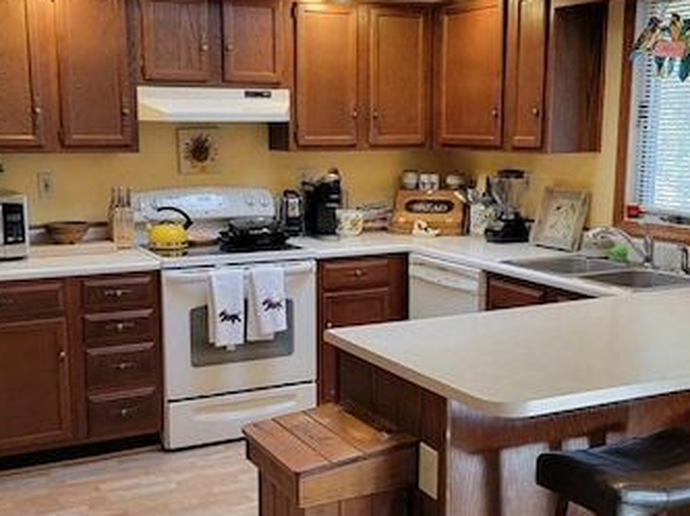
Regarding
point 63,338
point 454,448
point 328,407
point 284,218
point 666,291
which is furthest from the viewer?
point 284,218

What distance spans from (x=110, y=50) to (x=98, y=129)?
14.2 inches

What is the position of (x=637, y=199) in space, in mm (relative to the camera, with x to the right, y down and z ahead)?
(1329, -262, 4083)

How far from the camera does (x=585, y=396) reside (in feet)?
6.54

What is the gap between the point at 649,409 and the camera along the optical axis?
7.73 ft

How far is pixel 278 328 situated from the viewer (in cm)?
419

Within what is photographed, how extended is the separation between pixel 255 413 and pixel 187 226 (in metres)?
1.02

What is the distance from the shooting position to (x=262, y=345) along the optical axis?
4.25m

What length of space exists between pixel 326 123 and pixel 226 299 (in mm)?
1158

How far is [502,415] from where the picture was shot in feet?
6.27

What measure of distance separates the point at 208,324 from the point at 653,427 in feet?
7.34

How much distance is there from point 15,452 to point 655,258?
9.45ft

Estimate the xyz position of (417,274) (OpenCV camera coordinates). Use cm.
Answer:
(36, 8, 446)

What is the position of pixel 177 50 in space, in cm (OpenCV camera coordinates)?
(-79, -97, 428)

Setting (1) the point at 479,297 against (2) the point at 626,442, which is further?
(1) the point at 479,297

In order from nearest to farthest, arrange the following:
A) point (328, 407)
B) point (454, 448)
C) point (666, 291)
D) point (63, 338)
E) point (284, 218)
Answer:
point (454, 448), point (328, 407), point (666, 291), point (63, 338), point (284, 218)

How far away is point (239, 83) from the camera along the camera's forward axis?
443cm

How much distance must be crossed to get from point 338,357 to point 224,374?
66.2 inches

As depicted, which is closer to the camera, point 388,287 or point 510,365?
point 510,365

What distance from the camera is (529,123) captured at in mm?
4201

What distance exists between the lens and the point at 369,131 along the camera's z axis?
4.76 metres

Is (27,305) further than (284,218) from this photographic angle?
No

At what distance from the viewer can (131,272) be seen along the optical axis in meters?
3.96
